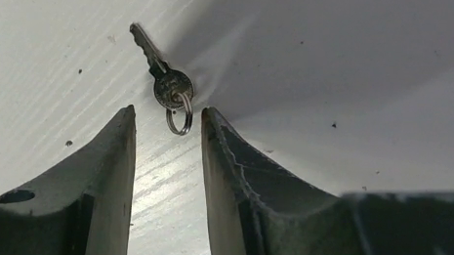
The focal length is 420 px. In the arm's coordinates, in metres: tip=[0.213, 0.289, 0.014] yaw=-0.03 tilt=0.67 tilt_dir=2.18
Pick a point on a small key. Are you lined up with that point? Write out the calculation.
Small key: pixel (173, 83)
Where the gripper would land, going straight down: (177, 106)
Error right in the picture ≈ -0.001 m
Error up in the picture ≈ 0.010 m
Picture right, in the arm's axes = (cos(yaw), sin(yaw)) = (cos(-0.03), sin(-0.03)) = (1.000, -0.030)
Picture up, in the arm's axes = (-sin(yaw), cos(yaw)) = (0.030, 1.000)
Move = error right · picture right + error up · picture up = -0.001 · (1.000, -0.030) + 0.010 · (0.030, 1.000) = (-0.001, 0.010) m
Target = tip + move = (0.213, 0.289) + (-0.001, 0.010) = (0.212, 0.299) m
Length of the move = √((-0.001)² + 0.010²) = 0.010 m
Lined up (within 0.02 m)? 0.010 < 0.02, so yes
